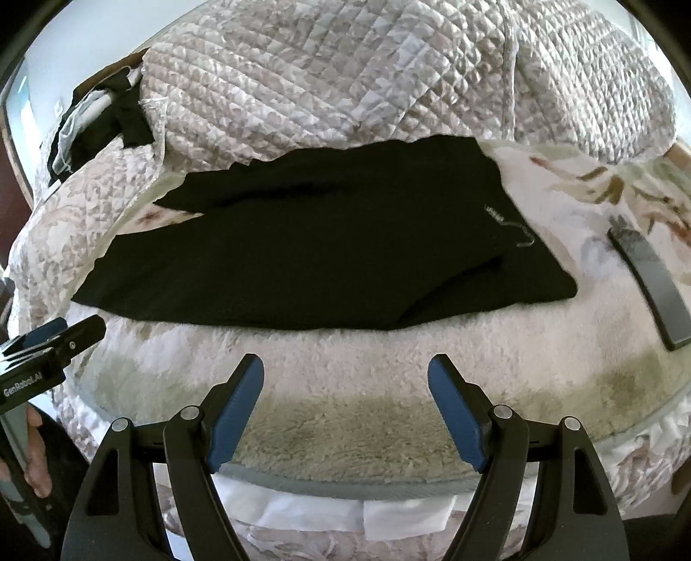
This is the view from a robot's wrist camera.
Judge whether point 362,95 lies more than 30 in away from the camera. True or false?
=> false
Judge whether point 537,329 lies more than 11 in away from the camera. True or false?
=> false
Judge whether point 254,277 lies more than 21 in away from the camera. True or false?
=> false
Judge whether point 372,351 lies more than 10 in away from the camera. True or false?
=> false
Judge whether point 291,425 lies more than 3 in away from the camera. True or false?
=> true
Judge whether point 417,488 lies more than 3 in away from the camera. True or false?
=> true
